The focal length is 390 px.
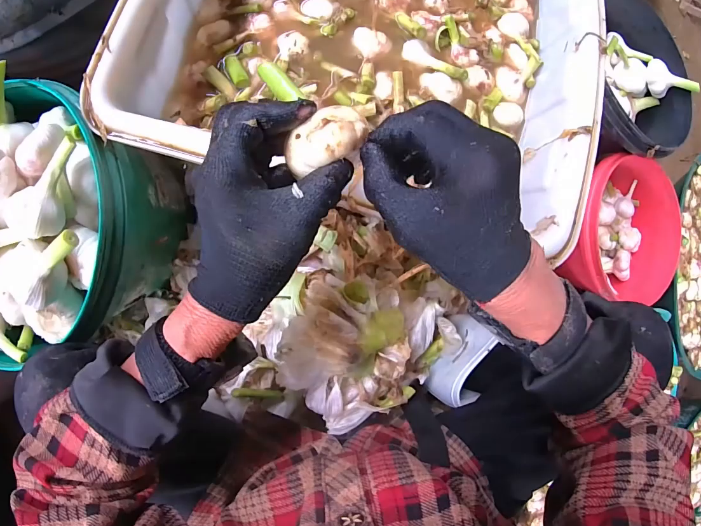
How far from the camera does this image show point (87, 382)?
186mm

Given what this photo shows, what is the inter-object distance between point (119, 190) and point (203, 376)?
197 millimetres

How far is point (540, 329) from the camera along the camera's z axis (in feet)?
0.718

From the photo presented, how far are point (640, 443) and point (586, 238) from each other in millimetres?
379

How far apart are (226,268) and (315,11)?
386mm

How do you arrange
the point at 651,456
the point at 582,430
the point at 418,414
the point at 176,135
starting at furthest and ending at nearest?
the point at 418,414 → the point at 176,135 → the point at 582,430 → the point at 651,456

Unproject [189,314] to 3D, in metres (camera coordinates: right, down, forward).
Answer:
(-0.091, 0.030, 0.207)

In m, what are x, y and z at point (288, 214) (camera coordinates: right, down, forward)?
(-0.033, -0.026, 0.204)

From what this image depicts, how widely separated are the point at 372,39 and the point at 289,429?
0.477 meters

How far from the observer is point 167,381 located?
0.649 ft

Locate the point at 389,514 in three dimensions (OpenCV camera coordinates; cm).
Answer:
(2.9, 16.0, 21.2)

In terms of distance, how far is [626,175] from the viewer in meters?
0.595

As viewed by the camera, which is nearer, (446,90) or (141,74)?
(141,74)

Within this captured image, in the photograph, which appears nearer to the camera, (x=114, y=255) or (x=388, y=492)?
(x=388, y=492)

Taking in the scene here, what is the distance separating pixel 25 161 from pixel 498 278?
37.0 centimetres

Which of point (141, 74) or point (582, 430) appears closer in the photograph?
point (582, 430)

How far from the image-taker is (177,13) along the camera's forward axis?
34.6 centimetres

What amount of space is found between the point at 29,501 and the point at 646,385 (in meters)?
0.434

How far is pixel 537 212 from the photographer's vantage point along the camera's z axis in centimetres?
37.7

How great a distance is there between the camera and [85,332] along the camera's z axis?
0.295m

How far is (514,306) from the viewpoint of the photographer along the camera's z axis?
0.709 ft

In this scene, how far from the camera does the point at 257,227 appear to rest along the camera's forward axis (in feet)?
0.651

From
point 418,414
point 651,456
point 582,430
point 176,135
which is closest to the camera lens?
point 651,456
